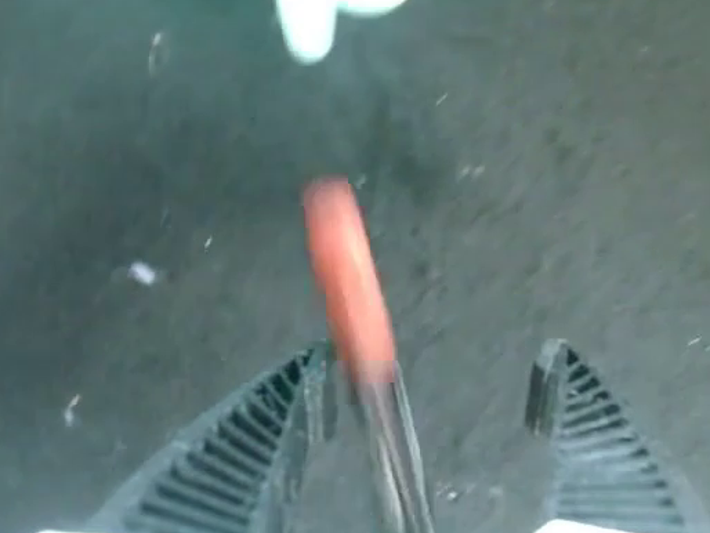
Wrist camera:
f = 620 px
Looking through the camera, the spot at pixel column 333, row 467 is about 18.3 cm away.
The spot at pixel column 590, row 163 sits 20.0 cm from the camera.
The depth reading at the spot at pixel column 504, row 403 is 19.0 cm.
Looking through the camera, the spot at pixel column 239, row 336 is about 18.3 cm away.
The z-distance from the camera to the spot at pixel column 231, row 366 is 18.2 cm.
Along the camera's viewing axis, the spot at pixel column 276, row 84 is 19.2 cm out.
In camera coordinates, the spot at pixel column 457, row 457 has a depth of 18.7 cm.
